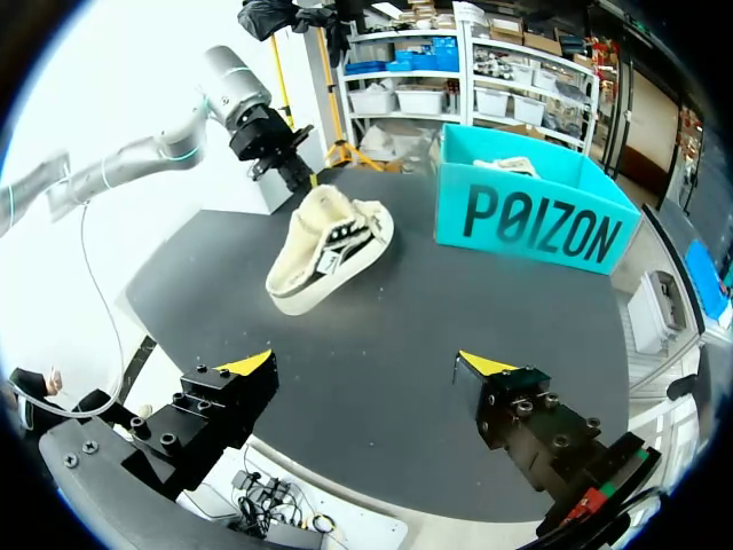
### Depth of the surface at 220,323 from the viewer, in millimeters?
355 mm

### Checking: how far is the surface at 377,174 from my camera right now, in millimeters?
649 mm

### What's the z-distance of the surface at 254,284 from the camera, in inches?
16 in

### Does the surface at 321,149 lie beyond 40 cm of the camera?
yes

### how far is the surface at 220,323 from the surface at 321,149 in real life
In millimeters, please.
591 mm

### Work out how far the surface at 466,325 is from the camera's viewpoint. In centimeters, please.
31 cm

